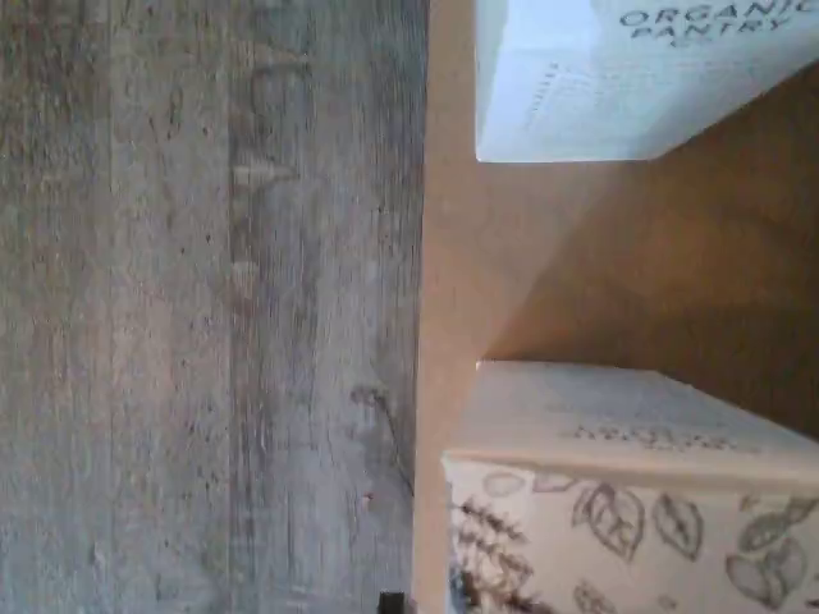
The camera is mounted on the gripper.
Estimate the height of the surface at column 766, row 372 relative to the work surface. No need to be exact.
Roughly 0 centimeters
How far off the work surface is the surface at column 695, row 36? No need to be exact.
Roughly 16 centimeters
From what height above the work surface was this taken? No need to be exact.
Roughly 29 centimeters
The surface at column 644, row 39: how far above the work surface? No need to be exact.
Roughly 16 centimeters
